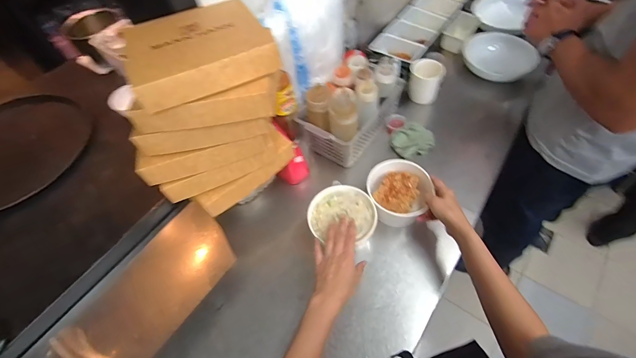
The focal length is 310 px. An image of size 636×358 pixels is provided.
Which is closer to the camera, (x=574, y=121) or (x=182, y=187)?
(x=182, y=187)

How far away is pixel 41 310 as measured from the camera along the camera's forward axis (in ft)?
2.095

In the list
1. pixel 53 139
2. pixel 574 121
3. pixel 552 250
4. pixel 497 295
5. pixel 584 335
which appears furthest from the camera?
pixel 552 250

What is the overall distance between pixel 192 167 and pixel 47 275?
42.0 centimetres

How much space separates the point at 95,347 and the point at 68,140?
1.792ft

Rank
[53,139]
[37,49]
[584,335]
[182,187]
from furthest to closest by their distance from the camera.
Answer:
[37,49]
[584,335]
[53,139]
[182,187]

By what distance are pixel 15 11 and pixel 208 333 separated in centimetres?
193.4

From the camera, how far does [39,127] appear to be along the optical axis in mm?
898

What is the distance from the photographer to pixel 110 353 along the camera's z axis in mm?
597

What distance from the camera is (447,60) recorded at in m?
0.999

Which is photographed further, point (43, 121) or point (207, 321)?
point (43, 121)

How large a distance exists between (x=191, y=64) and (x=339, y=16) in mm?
430

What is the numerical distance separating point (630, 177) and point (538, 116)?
1266 millimetres

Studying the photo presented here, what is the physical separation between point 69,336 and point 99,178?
0.364 m

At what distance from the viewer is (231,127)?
510 millimetres

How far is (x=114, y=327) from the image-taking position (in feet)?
2.034

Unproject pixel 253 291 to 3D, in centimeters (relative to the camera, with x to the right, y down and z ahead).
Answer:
(-12.6, 22.4, 62.3)

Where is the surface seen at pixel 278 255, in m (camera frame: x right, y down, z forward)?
(-0.079, 0.158, 0.644)

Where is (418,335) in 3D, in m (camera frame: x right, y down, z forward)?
(0.186, 0.289, 0.559)

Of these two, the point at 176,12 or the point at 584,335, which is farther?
the point at 584,335

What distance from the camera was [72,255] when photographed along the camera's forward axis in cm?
70.4

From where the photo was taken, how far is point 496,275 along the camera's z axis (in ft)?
1.577

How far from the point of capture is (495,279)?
48.0 centimetres
